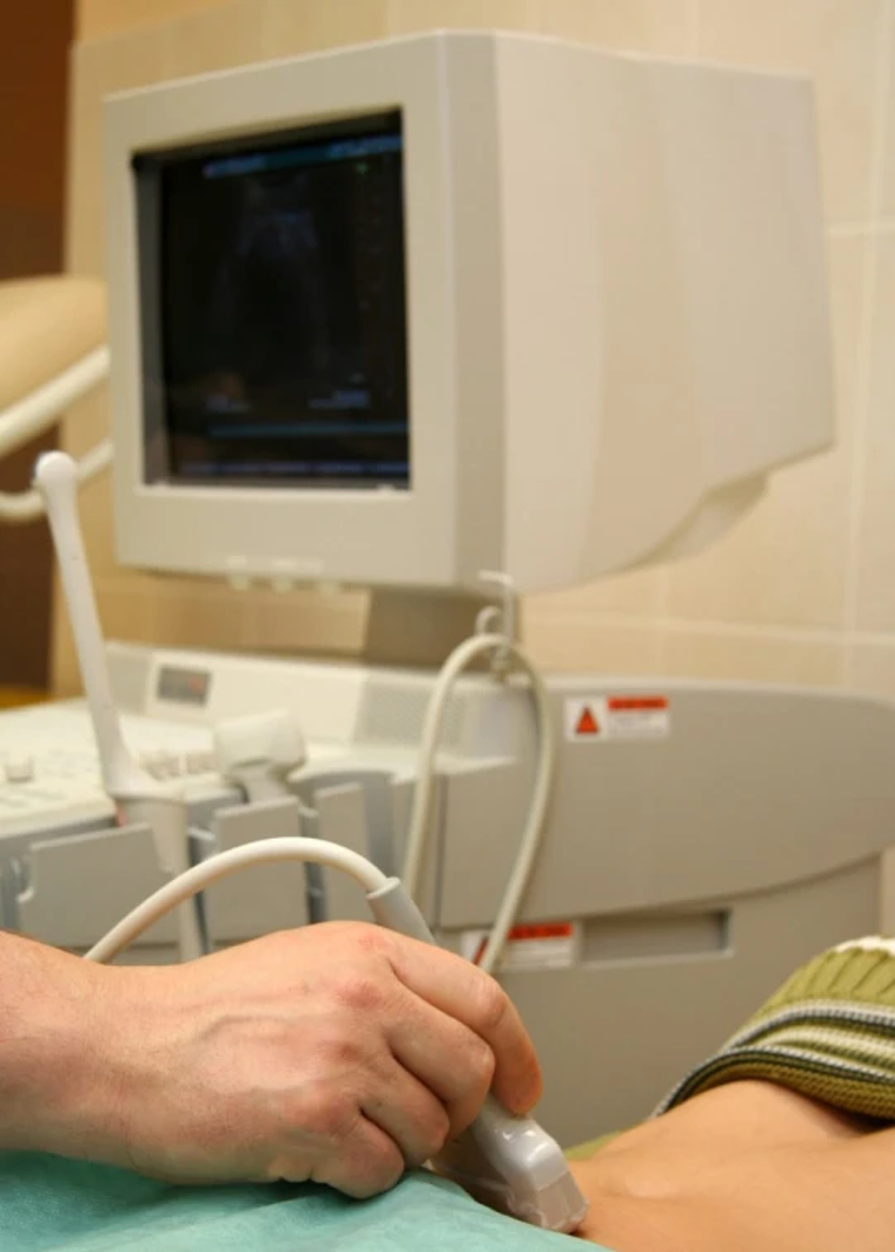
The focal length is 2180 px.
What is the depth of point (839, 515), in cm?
173.7
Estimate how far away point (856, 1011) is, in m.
1.07
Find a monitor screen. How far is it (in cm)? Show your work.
Pixel: (277, 308)
Opposite edges: (270, 483), (287, 133)
Apparent size = sqrt((287 - 270)^2 + (483 - 133)^2) = 350 px
Actual size ≈ 22.3 cm
Distance = focal length * actual size / apparent size = 2180 * 22.3 / 350 = 138.9 cm
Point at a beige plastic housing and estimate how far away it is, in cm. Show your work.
Pixel: (528, 311)
Opposite edges: (116, 420), (821, 232)
Apparent size = sqrt((821 - 116)^2 + (420 - 232)^2) = 730 px
Actual size ≈ 44.3 cm
Distance = focal length * actual size / apparent size = 2180 * 44.3 / 730 = 132.3 cm
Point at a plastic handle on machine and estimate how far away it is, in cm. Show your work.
Pixel: (100, 695)
Opposite edges: (40, 462), (189, 958)
Apparent size = sqrt((189 - 40)^2 + (958 - 462)^2) = 518 px
Actual size ≈ 27.4 cm
Distance = focal length * actual size / apparent size = 2180 * 27.4 / 518 = 115.3 cm
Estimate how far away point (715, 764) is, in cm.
134.3
